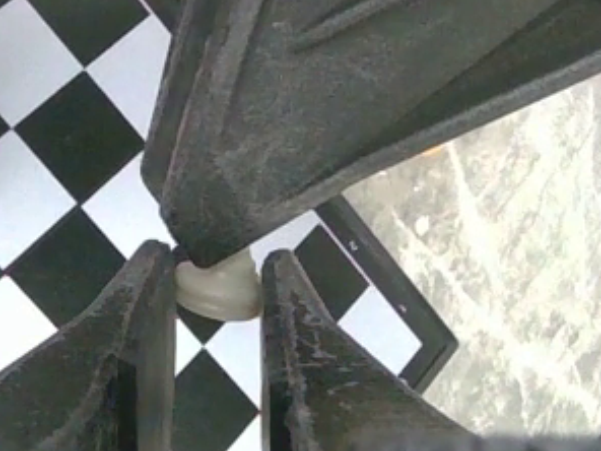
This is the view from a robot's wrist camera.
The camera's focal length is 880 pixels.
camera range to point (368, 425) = 0.079 metres
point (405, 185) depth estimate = 0.364 metres
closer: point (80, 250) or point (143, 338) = Point (143, 338)
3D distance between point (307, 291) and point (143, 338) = 0.027 metres
